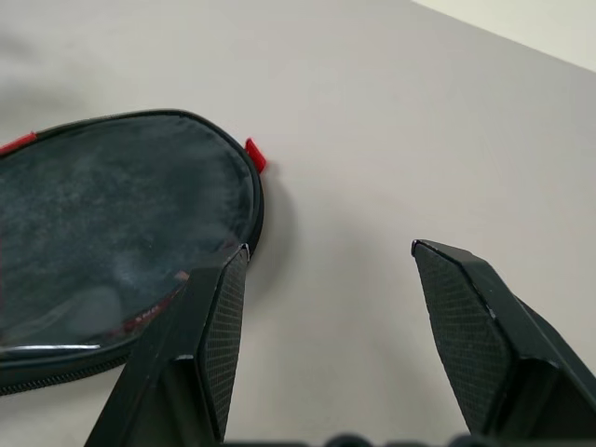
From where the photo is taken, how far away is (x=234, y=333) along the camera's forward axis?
0.267ft

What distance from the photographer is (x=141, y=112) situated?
25.6 centimetres

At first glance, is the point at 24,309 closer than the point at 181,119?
Yes

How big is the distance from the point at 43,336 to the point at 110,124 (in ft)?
0.484

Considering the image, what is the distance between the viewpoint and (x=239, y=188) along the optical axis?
8.54 inches

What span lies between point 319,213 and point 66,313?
0.142 m

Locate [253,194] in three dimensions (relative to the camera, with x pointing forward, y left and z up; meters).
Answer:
(0.213, 0.023, 0.017)

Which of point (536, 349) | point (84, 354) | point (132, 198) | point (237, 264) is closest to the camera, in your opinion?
point (536, 349)

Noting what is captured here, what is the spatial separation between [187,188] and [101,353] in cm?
10.2

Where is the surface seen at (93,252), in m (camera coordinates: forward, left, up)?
(0.195, 0.107, -0.016)

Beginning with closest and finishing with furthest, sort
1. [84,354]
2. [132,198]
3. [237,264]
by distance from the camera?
[237,264]
[84,354]
[132,198]

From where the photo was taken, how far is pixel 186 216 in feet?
0.685

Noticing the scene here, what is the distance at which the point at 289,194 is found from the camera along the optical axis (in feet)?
0.768

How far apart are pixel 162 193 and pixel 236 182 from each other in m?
0.045

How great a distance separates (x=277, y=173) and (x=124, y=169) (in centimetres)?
9.7

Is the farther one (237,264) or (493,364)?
(237,264)

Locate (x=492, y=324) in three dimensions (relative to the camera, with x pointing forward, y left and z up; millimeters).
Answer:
(64, -35, -18)

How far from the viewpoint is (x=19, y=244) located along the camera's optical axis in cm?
19.5

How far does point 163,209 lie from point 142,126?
0.254 feet

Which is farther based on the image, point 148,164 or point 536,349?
point 148,164

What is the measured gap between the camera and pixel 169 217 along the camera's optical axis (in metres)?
0.209

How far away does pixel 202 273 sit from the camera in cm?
7.6

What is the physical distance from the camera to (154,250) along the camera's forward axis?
196 mm
